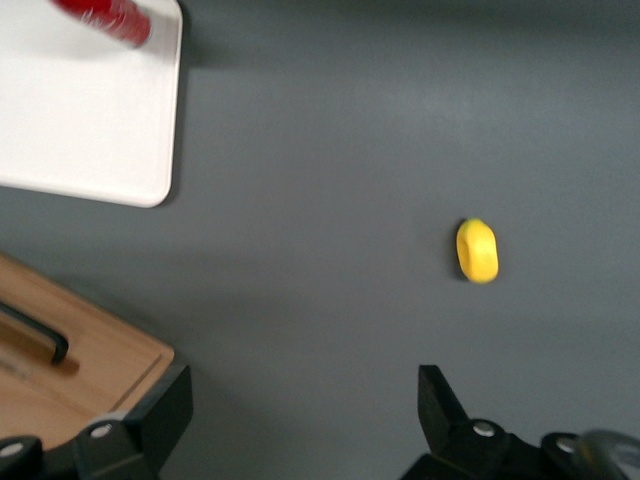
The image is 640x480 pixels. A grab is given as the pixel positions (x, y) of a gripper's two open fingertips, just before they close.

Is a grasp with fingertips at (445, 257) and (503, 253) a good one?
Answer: Yes

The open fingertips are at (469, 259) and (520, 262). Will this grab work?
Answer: No

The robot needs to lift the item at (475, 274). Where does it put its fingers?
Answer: [[449, 254], [497, 244]]

